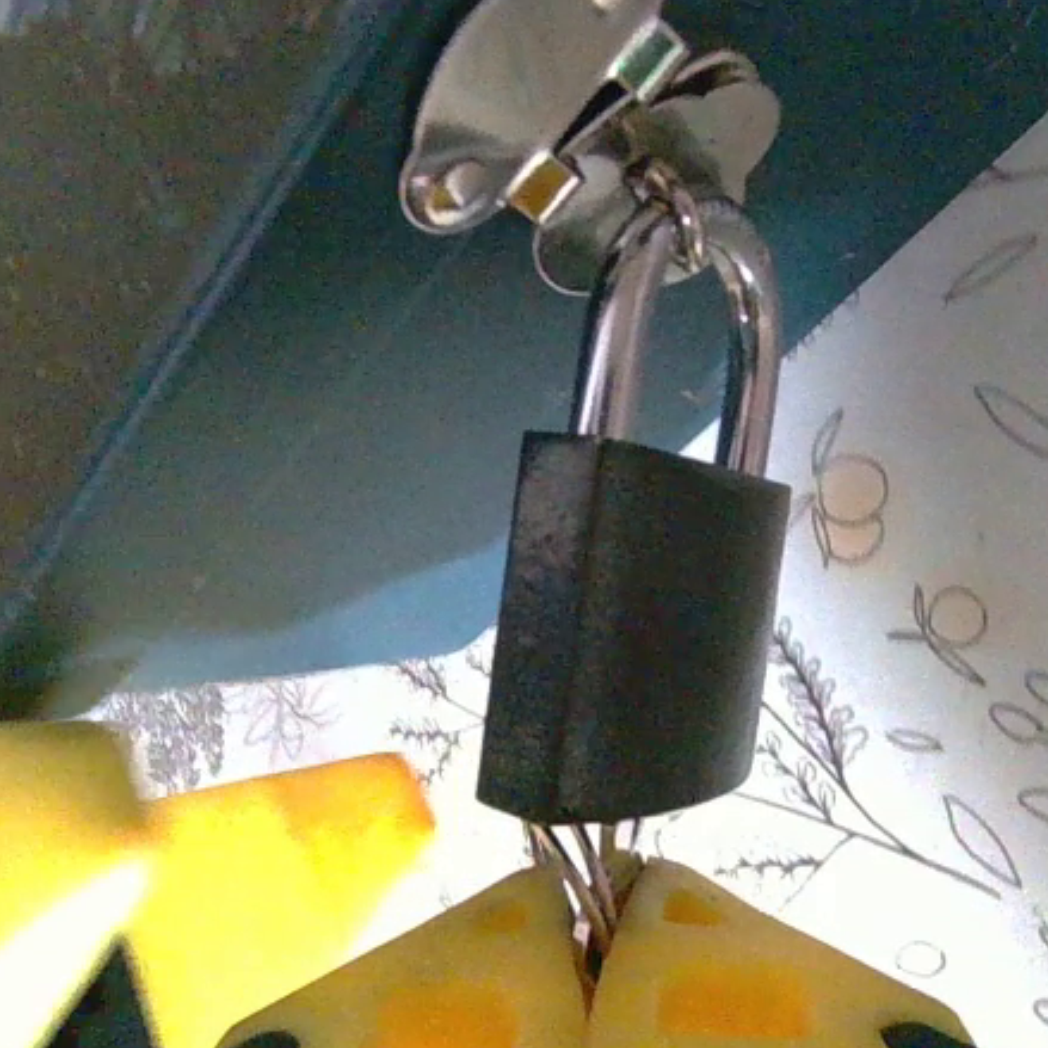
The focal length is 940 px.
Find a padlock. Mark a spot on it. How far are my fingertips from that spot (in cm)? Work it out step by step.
Where the fingertips would meet: at (587, 922), depth ≈ 9.3 cm
Padlock: at (645, 550), depth ≈ 7.3 cm
Forward = object depth - fingertip depth = 7.3 - 9.3 = -2.0 cm
Right of the fingertips ≈ 0.4 cm
Down from the fingertips ≈ -3.7 cm
Straight-line distance = sqrt(forward^2 + right^2 + down^2) = sqrt((-2.0)^2 + 0.4^2 + (-3.7)^2) = 4.2 cm
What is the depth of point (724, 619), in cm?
7.9
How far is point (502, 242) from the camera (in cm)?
7.5
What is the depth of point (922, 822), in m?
0.11
